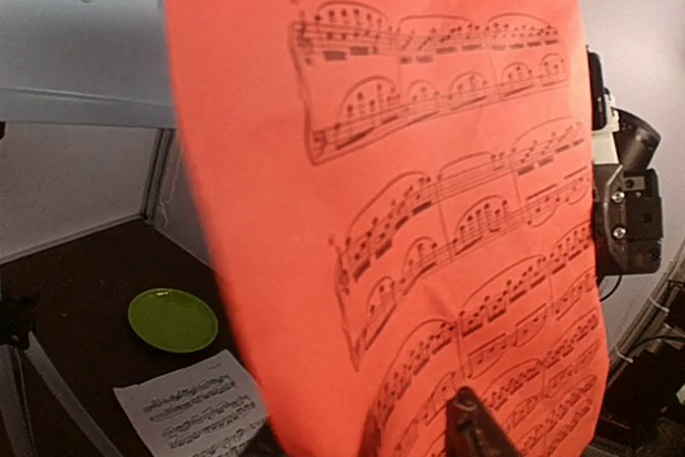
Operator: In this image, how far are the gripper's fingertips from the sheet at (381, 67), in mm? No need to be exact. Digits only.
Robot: 85
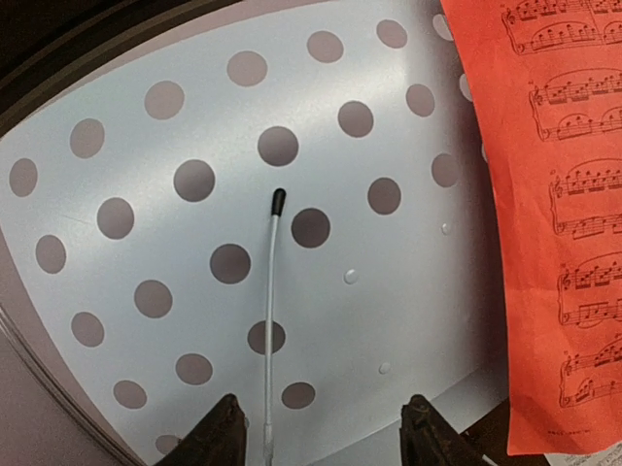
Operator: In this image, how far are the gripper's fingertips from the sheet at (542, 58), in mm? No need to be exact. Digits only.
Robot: 174
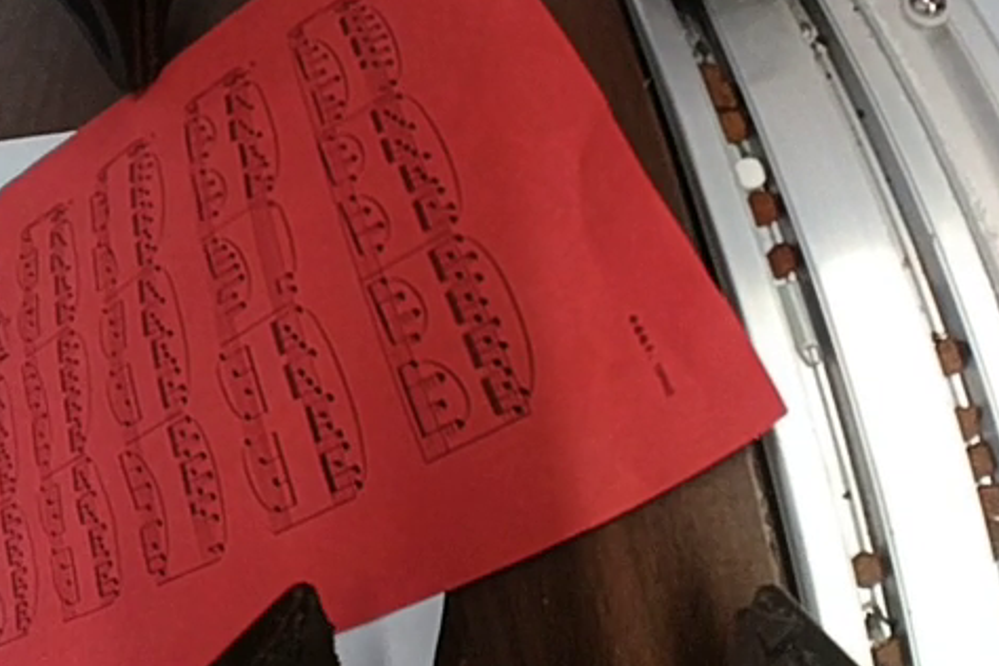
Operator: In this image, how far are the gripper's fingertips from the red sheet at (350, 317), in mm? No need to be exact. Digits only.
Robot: 102
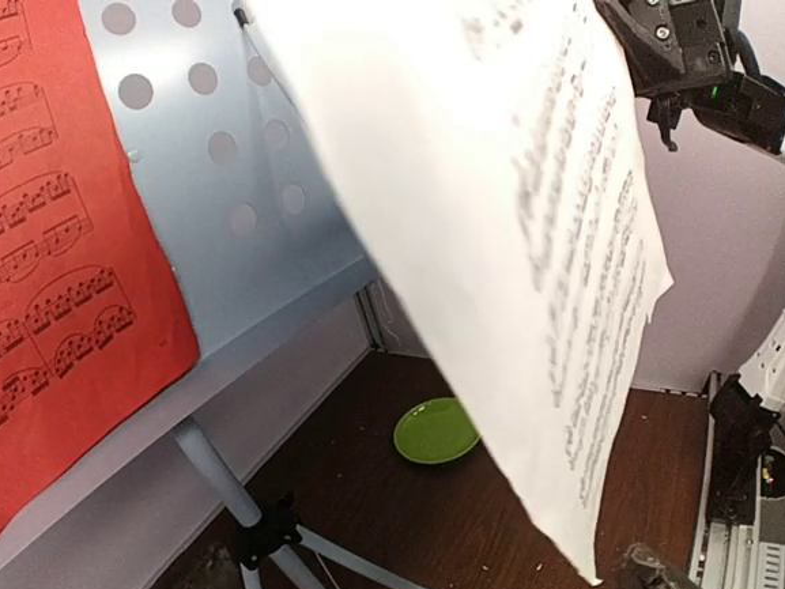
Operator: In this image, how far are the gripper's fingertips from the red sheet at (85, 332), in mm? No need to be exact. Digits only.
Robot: 174
